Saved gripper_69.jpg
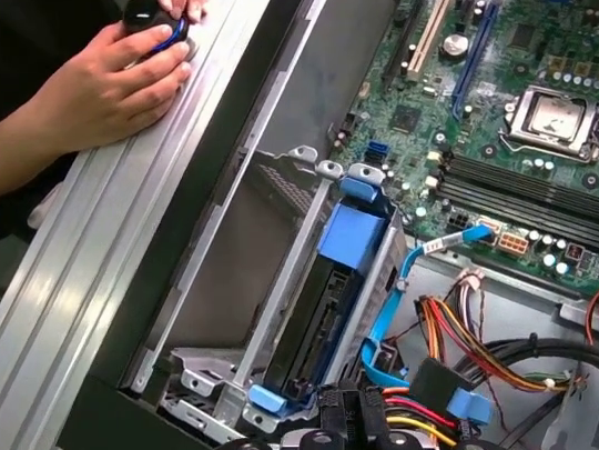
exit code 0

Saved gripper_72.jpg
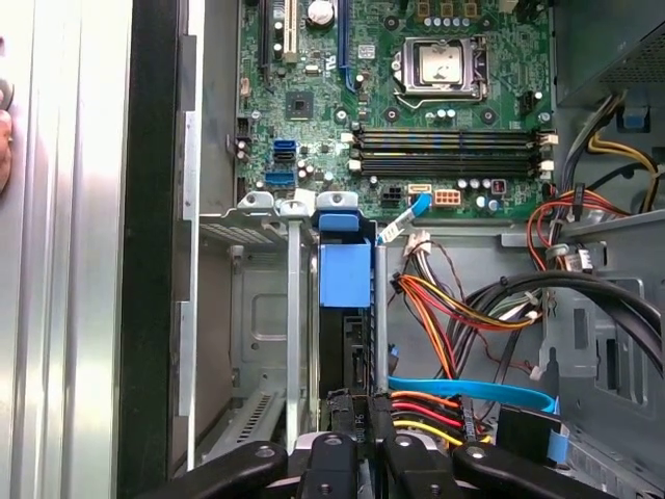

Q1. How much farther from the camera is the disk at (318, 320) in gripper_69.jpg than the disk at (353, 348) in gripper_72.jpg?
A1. 3.1 cm

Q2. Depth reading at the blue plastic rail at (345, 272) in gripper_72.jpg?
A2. 17.3 cm

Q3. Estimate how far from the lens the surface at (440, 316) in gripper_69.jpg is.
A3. 27.3 cm

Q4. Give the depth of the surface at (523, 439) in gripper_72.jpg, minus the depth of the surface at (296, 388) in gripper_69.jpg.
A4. -7.6 cm

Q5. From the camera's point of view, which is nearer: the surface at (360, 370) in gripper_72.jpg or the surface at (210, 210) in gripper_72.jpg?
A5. the surface at (360, 370) in gripper_72.jpg

